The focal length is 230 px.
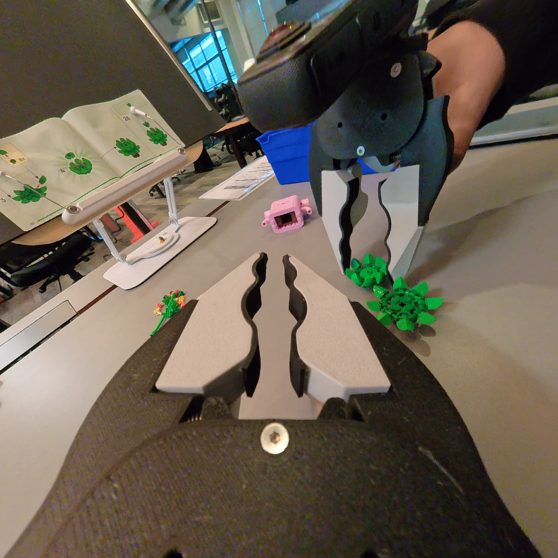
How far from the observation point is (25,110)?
0.300m

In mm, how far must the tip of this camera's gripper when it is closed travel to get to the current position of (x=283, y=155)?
388

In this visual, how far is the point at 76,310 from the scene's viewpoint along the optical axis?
41.0 centimetres

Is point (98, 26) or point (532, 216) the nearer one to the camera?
point (532, 216)

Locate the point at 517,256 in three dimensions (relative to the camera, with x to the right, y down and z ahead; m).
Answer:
(0.200, -0.019, 0.196)

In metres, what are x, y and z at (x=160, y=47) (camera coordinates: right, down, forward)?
(-0.211, -0.413, 0.418)

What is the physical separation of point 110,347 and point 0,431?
12.4 cm

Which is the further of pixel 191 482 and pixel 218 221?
pixel 218 221

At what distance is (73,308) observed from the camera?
421mm

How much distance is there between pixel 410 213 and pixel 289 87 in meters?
0.117

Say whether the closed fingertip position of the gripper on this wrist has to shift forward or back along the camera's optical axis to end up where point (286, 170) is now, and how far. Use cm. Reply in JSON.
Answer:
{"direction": "forward", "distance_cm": 33.6}

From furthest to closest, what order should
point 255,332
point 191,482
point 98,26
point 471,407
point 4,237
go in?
point 98,26 → point 4,237 → point 471,407 → point 255,332 → point 191,482

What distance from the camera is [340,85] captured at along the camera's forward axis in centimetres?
9.6

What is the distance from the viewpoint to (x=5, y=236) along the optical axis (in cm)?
27.2

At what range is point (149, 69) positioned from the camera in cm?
40.1

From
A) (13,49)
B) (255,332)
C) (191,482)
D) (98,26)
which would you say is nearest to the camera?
(191,482)

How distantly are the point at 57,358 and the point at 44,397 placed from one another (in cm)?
6.6

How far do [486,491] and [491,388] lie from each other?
128mm

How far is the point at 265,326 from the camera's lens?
0.771 ft

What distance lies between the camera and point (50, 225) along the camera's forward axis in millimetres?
300

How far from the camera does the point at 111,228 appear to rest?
3383mm

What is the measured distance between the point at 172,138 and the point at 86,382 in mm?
390

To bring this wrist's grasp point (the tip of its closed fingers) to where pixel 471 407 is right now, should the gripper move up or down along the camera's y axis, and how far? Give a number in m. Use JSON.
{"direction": "down", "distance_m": 0.089}

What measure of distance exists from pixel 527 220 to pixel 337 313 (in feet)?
0.846

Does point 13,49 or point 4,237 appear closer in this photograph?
point 4,237

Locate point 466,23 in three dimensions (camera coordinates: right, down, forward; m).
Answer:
(0.118, -0.161, 0.148)

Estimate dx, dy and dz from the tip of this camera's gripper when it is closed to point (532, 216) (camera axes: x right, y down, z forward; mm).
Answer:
(240, -45, 69)
